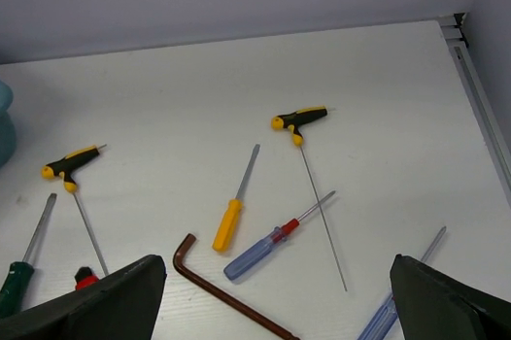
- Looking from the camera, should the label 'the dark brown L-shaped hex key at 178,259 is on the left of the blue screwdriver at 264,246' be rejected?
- No
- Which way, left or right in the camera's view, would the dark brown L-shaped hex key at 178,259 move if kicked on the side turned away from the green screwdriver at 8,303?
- Left
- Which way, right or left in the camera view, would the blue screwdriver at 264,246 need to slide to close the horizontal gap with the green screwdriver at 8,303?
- Left
